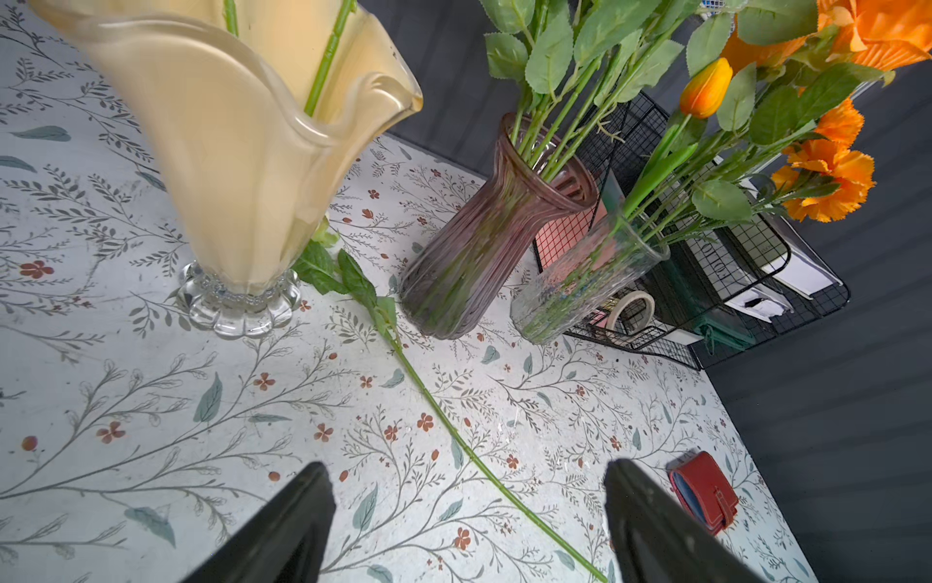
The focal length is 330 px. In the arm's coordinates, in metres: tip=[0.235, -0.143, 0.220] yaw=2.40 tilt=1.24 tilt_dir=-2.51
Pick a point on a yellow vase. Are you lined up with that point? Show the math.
Yellow vase: at (254, 164)
Where the gripper would land, going straight down: (323, 548)
Error right in the image: about -0.099 m
Error up in the image: about 0.117 m
Image right, in the arm's axes = (cos(yaw), sin(yaw)) = (cos(2.40), sin(2.40)) = (-0.737, 0.675)
Image up, in the arm's axes = (-sin(yaw), cos(yaw)) = (-0.675, -0.737)
Move = error right * image right + error up * image up = -0.099 * (-0.737, 0.675) + 0.117 * (-0.675, -0.737) = (-0.006, -0.153) m
Goal = tip + move = (0.235, -0.143) + (-0.006, -0.153) = (0.229, -0.296) m
Length of the move = sqrt((-0.006)^2 + (-0.153)^2) = 0.153 m
Lined up (within 0.02 m)? 0.153 >= 0.02, so no
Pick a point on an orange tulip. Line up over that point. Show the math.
Orange tulip: at (704, 94)
Where the gripper would land, going straight down: (323, 548)
Error right in the image: about 0.198 m
Error up in the image: about 0.302 m
Image right, in the arm's axes = (cos(yaw), sin(yaw)) = (cos(2.40), sin(2.40)) = (-0.737, 0.675)
Image up, in the arm's axes = (-sin(yaw), cos(yaw)) = (-0.675, -0.737)
Move = error right * image right + error up * image up = 0.198 * (-0.737, 0.675) + 0.302 * (-0.675, -0.737) = (-0.350, -0.089) m
Goal = tip + move = (0.235, -0.143) + (-0.350, -0.089) = (-0.115, -0.232) m
Length of the move = sqrt((-0.350)^2 + (-0.089)^2) = 0.361 m
Lined up to begin with (within 0.02 m)? 0.361 >= 0.02, so no
